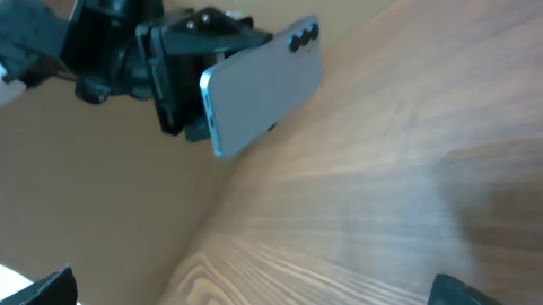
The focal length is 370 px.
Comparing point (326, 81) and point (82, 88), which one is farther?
point (326, 81)

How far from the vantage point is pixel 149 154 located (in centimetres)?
92.1

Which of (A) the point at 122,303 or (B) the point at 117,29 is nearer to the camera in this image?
(B) the point at 117,29

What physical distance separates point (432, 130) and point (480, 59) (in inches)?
3.43

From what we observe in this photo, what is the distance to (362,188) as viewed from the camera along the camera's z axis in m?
0.427

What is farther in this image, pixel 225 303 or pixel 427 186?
pixel 225 303

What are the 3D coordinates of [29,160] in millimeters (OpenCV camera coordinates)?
(-552, 19, 803)

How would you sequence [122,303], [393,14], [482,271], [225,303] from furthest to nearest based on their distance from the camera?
[122,303] > [393,14] > [225,303] > [482,271]

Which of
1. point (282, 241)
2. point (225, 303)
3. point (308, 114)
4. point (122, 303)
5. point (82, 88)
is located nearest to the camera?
point (82, 88)

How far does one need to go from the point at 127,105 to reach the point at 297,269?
674mm

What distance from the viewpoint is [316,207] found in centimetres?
49.4

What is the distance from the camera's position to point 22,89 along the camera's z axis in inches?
13.22

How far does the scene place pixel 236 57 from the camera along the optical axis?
254 mm

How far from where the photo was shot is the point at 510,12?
0.384 metres

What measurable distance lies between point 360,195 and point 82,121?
72.4 centimetres

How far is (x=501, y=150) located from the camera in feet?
0.977

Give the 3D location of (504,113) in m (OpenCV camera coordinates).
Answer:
(0.195, -0.033, 0.317)

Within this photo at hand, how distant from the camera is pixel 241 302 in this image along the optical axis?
1.699 ft

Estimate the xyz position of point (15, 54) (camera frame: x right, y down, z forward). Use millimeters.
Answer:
(-223, -85, 306)

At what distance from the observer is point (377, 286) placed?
1.065ft

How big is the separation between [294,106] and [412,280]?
0.558ft

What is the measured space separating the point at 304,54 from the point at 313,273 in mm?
242

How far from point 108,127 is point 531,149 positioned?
0.858 meters
